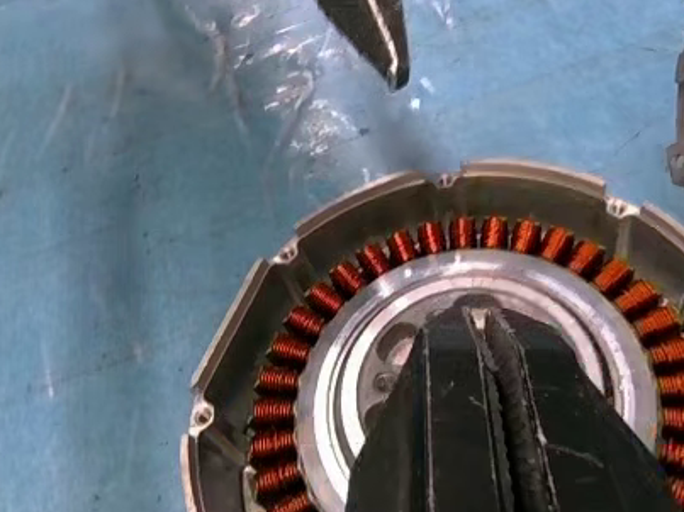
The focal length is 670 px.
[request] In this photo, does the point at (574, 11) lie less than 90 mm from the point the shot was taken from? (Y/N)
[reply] N
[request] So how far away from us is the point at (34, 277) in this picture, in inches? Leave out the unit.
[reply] 7.5
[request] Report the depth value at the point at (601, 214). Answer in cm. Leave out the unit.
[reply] 11.3
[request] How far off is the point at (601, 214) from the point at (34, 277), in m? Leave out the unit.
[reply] 0.150
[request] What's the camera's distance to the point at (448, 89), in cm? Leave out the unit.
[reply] 19.5
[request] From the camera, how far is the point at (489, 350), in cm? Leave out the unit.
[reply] 8.6
